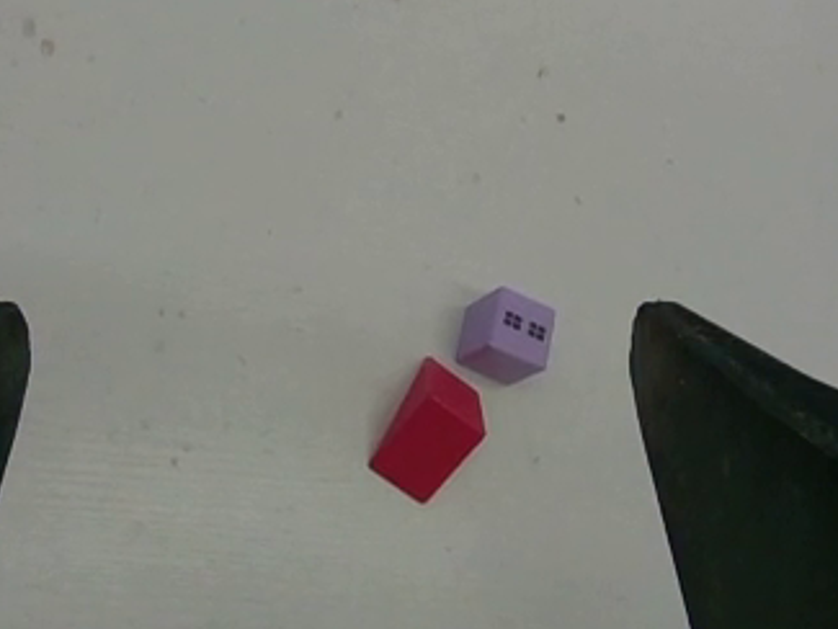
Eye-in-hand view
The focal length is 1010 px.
[request] Does the claw lie to the right of the purple cube at (504, 346) here?
[reply] Nope.
[request] How should the gripper move sideways to get away from the red block at (437, 429): to the left or to the right?
[reply] Left.
